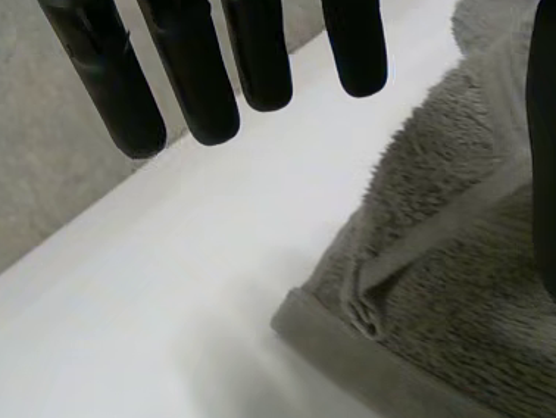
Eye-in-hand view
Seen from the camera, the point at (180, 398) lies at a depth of 9 inches.
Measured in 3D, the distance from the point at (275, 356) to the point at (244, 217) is 6 inches.
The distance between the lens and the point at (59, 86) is 23 inches.
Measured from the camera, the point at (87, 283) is 16 inches away.
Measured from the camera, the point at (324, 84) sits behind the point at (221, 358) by 10 inches.
